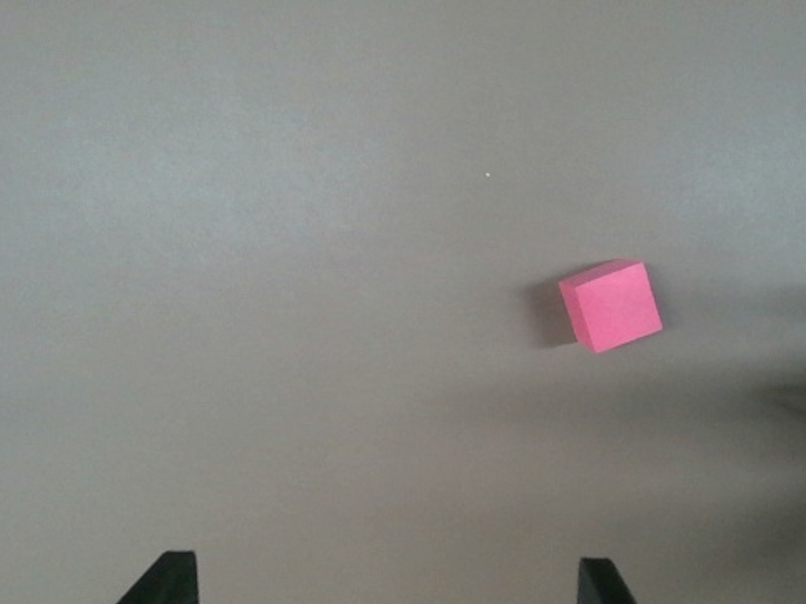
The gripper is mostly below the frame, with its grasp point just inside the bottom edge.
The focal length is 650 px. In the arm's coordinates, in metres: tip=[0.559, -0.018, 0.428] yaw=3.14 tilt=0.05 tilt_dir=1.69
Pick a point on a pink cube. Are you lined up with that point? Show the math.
Pink cube: at (611, 304)
Where the gripper would land: (415, 352)
Offset right in the picture ~ 0.162 m
Offset up in the picture ~ 0.044 m
Picture right, in the arm's axes = (cos(yaw), sin(yaw)) = (cos(3.14), sin(3.14)) = (-1.000, 0.002)
Picture up, in the arm's axes = (-sin(yaw), cos(yaw)) = (-0.002, -1.000)
Move = offset right * picture right + offset up * picture up = 0.162 * (-1.000, 0.002) + 0.044 * (-0.002, -1.000) = (-0.162, -0.044) m
New position = tip + move = (0.559, -0.018) + (-0.162, -0.044) = (0.397, -0.062) m
Distance to move = sqrt((-0.162)**2 + (-0.044)**2) = 0.168 m
Lined up (within 0.02 m)? 0.168 >= 0.02, so no
